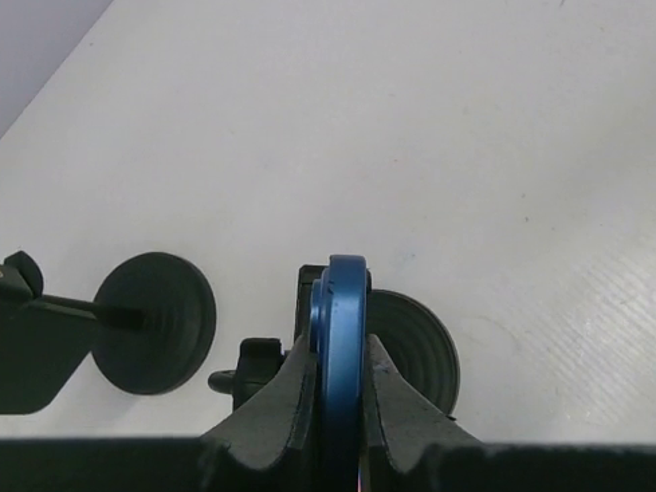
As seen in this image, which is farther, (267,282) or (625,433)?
(267,282)

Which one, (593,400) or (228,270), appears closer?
(593,400)

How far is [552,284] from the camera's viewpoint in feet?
1.066

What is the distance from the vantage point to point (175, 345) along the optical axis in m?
0.390

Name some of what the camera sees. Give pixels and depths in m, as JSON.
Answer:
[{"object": "blue phone", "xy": [342, 330], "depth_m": 0.108}]

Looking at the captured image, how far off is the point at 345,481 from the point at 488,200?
0.938 feet

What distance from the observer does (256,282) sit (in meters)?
0.398

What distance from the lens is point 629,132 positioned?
331 mm

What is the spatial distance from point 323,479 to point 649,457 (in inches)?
2.96

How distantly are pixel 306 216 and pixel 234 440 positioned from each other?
12.86 inches

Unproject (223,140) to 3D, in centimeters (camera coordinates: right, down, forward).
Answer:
(-8.5, -8.6, 44.2)

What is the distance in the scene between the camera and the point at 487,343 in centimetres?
32.9

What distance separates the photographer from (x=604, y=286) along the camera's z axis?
314 millimetres

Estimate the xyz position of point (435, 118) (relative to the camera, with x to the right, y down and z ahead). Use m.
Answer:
(0.077, -0.091, 0.381)

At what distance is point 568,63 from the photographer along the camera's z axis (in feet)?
1.171

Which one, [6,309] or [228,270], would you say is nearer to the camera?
[6,309]

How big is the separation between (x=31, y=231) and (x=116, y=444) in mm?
528

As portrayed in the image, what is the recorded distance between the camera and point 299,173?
16.07 inches
